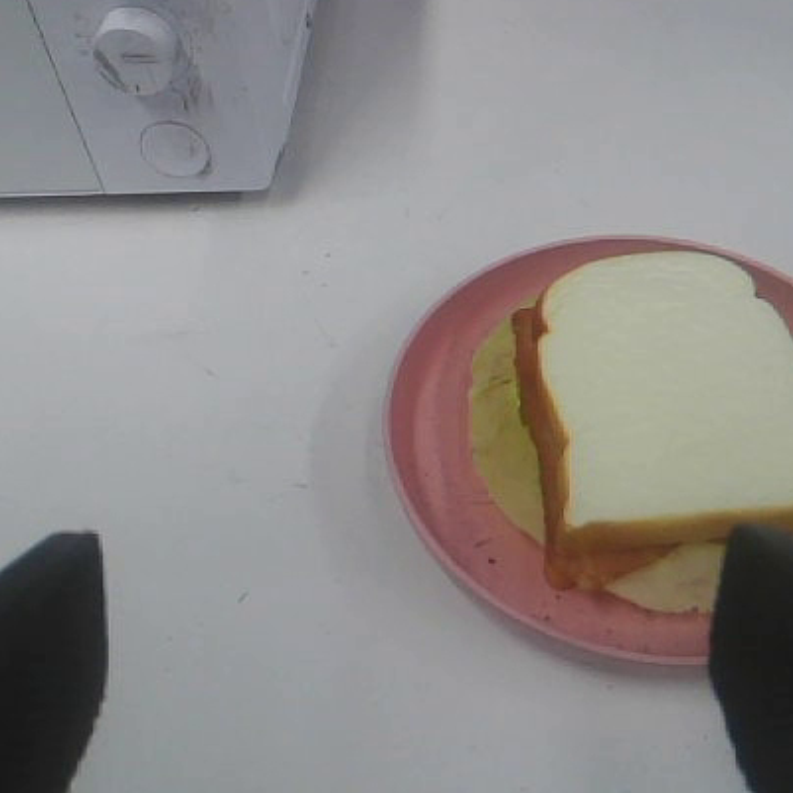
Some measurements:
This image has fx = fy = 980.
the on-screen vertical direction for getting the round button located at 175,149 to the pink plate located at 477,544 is down
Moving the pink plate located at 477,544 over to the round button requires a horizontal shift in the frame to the left.
